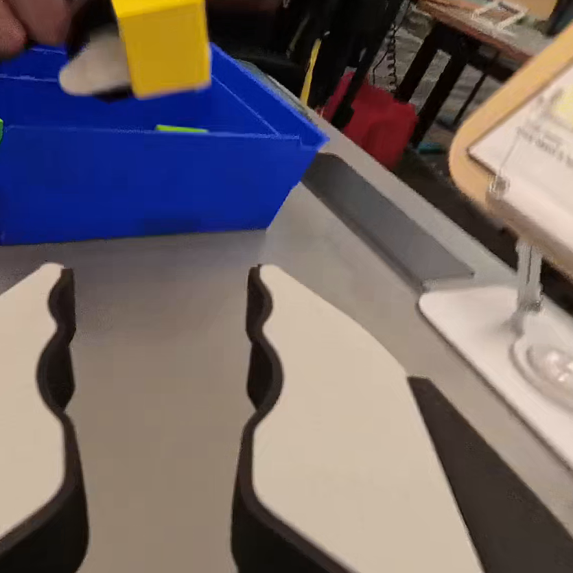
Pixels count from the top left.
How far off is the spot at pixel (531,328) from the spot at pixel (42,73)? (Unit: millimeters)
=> Approx. 528 millimeters
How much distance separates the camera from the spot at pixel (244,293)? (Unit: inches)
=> Approx. 18.0 inches
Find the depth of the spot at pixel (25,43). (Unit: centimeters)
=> Approx. 24.2 centimeters
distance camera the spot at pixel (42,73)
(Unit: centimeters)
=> Approx. 50.6 centimeters
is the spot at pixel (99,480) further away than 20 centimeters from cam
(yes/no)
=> Yes
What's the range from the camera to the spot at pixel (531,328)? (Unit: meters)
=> Approx. 0.587 meters
